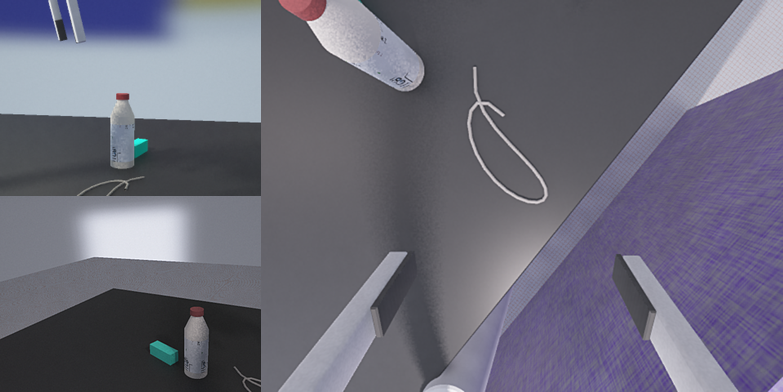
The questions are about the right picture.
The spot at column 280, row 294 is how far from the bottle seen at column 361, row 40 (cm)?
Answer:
40.4
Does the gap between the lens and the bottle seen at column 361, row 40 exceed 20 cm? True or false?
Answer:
true
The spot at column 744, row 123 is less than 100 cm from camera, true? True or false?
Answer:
true
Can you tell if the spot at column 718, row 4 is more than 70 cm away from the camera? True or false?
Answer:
false
